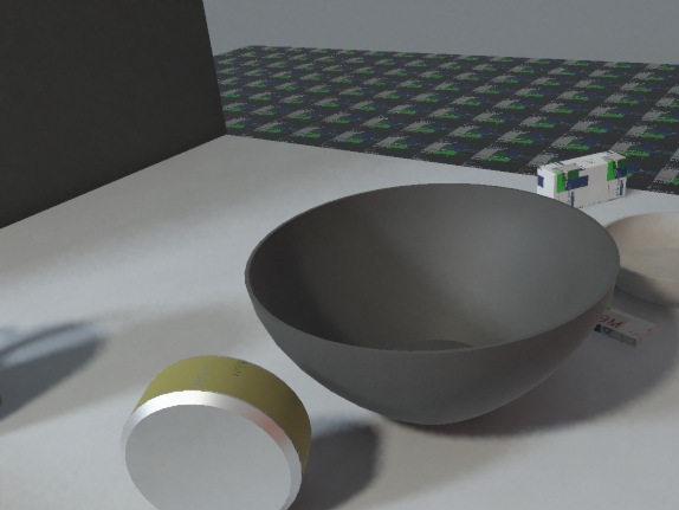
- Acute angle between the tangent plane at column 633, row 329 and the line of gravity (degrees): 90
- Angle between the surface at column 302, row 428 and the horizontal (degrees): 79
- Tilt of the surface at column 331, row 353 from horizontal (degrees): 81
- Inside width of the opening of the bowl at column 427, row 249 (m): 0.20
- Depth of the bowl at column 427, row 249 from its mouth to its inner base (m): 0.09
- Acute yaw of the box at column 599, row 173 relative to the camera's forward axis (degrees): 74
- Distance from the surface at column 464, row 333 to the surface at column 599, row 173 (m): 0.26
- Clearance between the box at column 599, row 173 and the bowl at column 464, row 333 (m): 0.17
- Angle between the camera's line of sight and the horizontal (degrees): 26
